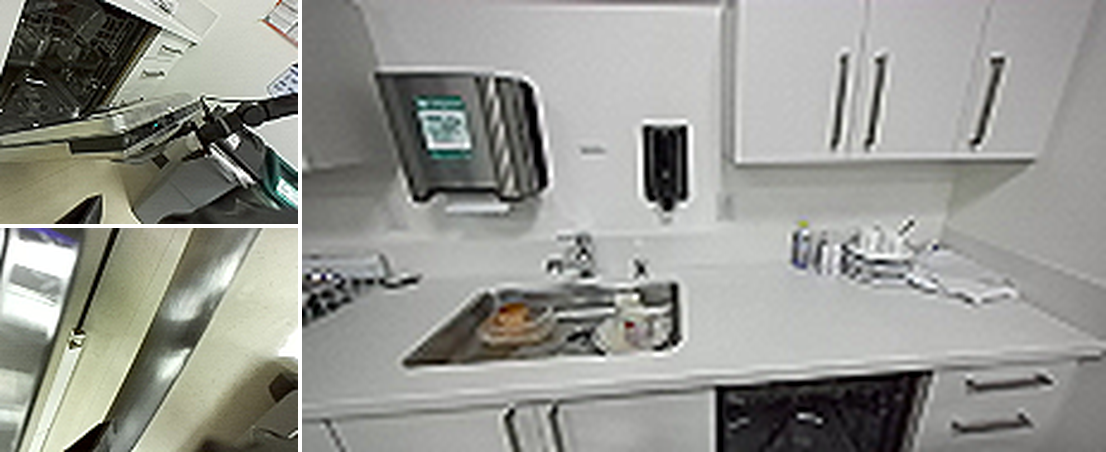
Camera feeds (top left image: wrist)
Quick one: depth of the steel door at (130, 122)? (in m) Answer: Roughly 0.423 meters.
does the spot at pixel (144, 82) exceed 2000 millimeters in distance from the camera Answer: No.
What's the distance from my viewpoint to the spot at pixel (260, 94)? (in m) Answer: Roughly 1.310 meters.
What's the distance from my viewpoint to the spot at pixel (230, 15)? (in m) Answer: Roughly 1.296 meters.
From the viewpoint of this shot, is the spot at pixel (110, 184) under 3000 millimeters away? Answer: Yes.
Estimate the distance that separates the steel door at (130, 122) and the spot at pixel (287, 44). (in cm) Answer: Roughly 117.5 centimeters.
